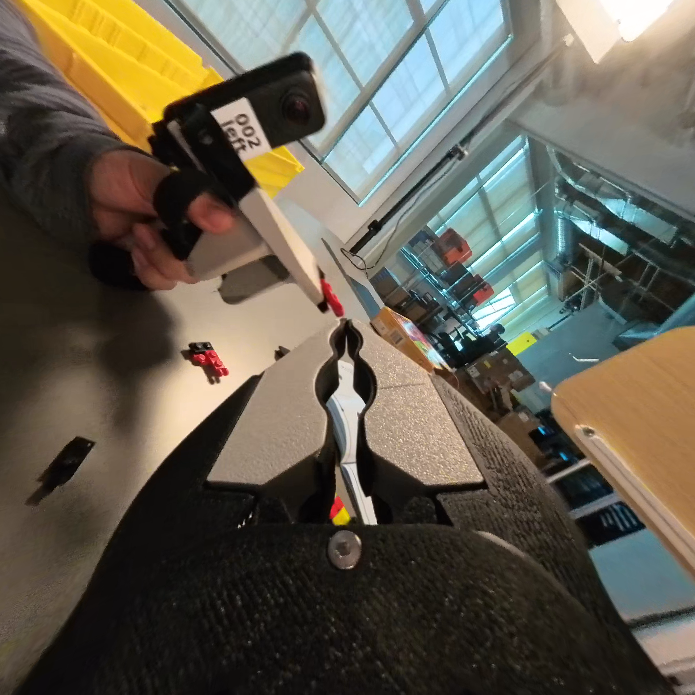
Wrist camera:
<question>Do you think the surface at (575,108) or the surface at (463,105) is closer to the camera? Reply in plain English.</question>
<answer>For the surface at (575,108) versus the surface at (463,105), closer to the camera is the surface at (575,108).</answer>
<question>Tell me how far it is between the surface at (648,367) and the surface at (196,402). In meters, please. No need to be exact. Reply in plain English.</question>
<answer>The segment joining the surface at (648,367) and the surface at (196,402) has a length of 0.54 metres.</answer>
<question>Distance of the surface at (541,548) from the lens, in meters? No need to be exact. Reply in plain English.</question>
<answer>Seen from the camera, the surface at (541,548) lies at a depth of 0.05 metres.</answer>
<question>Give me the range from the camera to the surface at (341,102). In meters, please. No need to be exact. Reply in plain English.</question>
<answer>Seen from the camera, the surface at (341,102) lies at a depth of 2.67 metres.</answer>
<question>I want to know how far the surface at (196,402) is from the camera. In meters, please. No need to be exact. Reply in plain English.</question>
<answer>The distance between the lens and the surface at (196,402) is 0.18 metres.</answer>
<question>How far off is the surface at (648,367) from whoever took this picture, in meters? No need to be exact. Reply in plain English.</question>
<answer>In camera coordinates, the surface at (648,367) has a depth of 0.39 metres.</answer>
